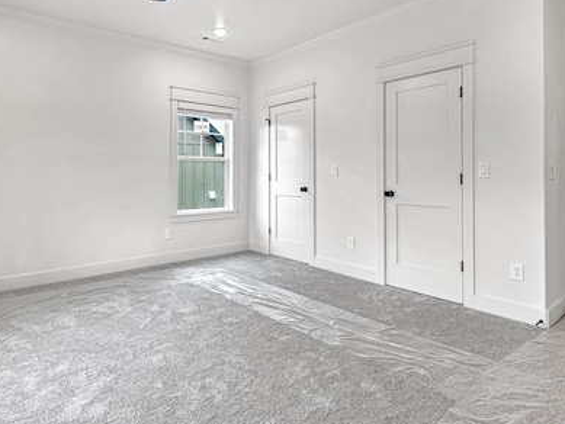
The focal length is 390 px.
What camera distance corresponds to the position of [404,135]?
377 centimetres

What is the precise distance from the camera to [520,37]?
302cm

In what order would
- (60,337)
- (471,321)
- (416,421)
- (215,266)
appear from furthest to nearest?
1. (215,266)
2. (471,321)
3. (60,337)
4. (416,421)

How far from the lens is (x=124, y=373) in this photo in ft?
7.31

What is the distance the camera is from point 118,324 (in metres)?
2.90

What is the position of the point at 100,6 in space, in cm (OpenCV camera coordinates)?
(-170, -193, 336)

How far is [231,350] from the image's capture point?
256 cm

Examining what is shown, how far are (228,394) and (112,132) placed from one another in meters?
3.18

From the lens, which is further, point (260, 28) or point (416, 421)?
point (260, 28)

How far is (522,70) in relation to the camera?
304 centimetres

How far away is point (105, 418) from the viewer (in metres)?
1.83

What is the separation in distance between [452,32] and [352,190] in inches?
68.4

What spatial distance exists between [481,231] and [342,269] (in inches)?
59.5

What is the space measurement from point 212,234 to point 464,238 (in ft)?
9.74

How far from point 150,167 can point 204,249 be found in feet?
4.15

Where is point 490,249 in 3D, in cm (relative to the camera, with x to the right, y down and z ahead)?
(163, 27, 334)

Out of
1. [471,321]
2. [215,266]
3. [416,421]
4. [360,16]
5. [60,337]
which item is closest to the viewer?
[416,421]

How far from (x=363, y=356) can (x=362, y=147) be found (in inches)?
87.9

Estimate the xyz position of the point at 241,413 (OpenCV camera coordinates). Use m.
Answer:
(-0.20, 0.93, 1.93)

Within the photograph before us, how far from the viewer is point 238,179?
537 centimetres

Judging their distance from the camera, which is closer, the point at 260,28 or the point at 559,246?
the point at 559,246

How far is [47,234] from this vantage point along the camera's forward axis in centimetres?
378
